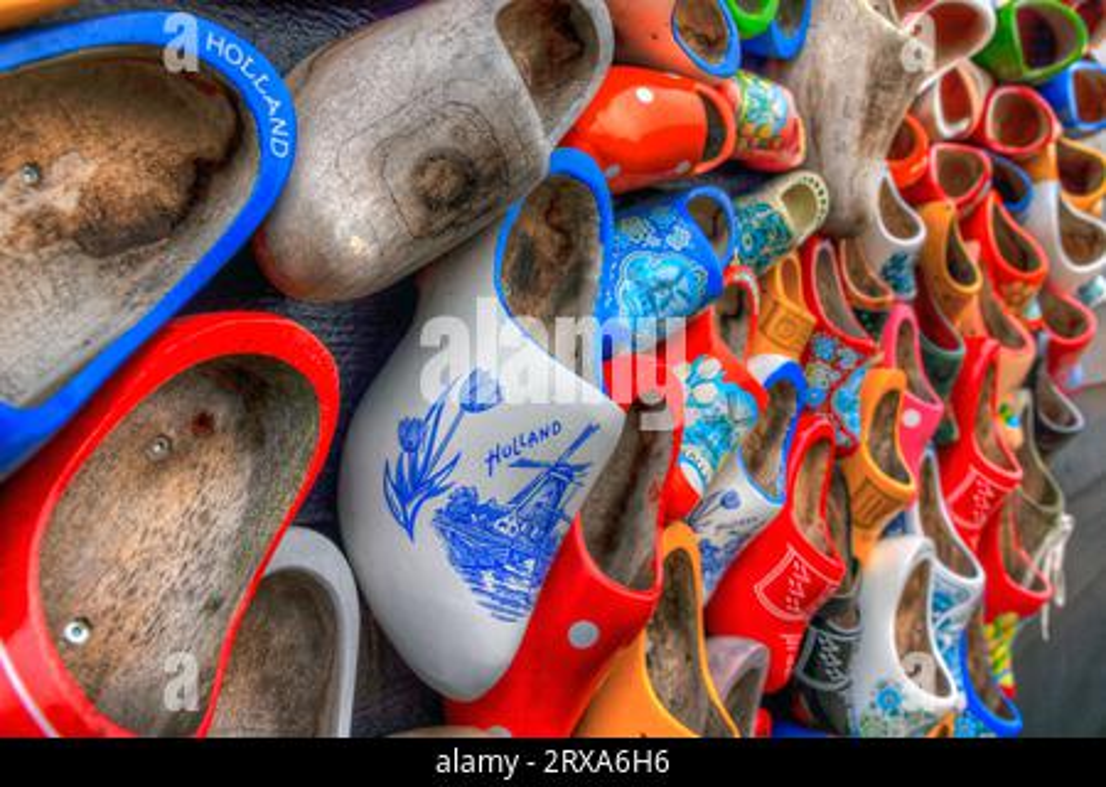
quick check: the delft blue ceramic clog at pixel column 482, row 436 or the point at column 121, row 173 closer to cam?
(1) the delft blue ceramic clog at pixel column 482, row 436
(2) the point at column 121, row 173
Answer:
2
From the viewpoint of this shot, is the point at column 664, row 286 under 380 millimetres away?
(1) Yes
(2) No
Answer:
2
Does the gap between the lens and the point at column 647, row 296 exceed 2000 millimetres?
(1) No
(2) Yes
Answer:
1
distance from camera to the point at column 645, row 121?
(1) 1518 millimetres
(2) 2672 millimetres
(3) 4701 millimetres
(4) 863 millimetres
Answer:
4
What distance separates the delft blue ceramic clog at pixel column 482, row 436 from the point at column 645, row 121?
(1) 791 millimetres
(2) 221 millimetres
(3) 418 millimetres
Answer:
2
